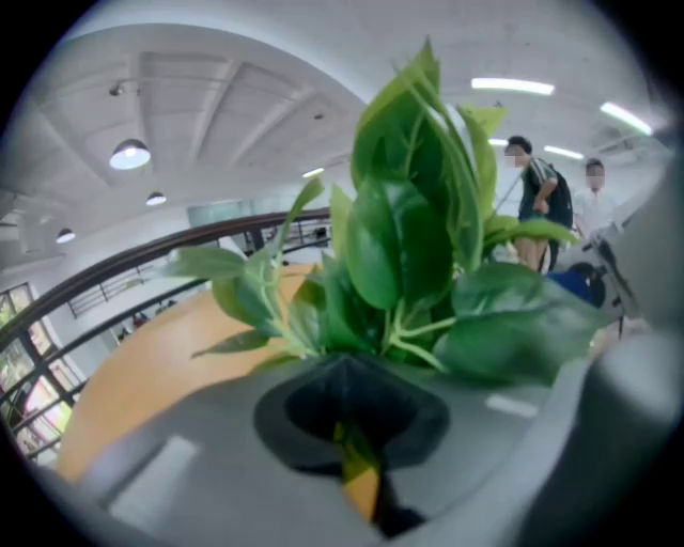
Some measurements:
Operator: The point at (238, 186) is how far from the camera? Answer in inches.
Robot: 161 inches
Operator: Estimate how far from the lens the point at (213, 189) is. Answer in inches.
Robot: 140 inches
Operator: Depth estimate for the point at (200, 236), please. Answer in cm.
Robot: 54 centimeters
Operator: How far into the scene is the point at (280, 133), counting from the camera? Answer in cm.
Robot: 285 centimeters
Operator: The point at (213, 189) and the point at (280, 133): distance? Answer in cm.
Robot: 251 centimeters
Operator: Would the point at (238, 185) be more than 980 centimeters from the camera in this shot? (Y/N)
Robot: N
